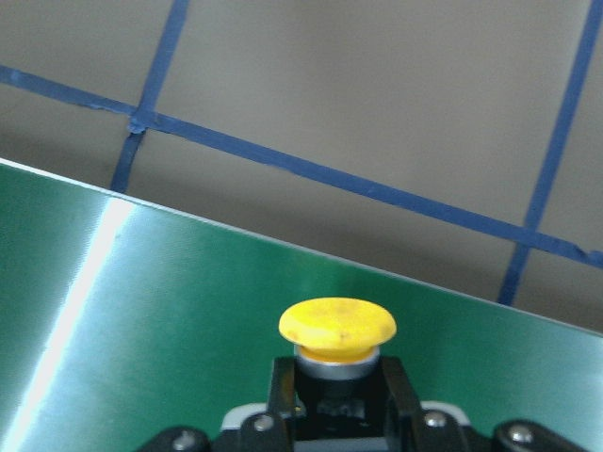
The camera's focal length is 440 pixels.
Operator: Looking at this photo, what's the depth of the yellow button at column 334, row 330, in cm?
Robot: 14.4 cm
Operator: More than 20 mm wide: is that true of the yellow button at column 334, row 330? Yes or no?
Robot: yes
